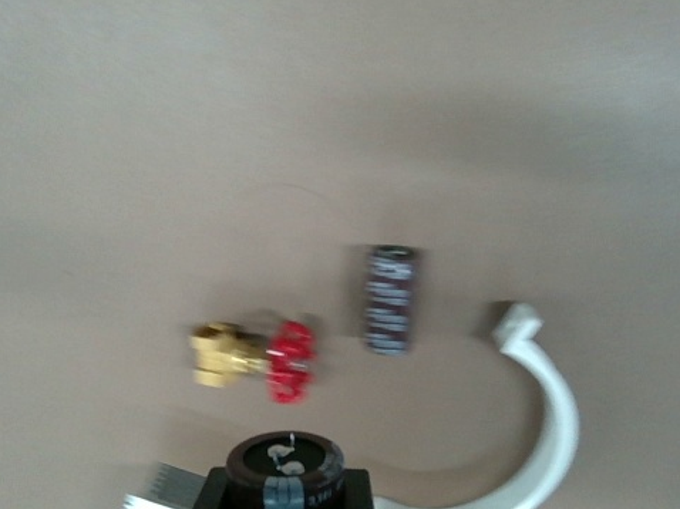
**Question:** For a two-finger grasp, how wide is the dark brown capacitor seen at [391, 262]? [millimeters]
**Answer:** ~27 millimeters.

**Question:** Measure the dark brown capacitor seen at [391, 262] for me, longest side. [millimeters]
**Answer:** ~64 millimeters.

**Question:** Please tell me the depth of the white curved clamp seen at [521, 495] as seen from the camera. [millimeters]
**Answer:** ~379 millimeters.

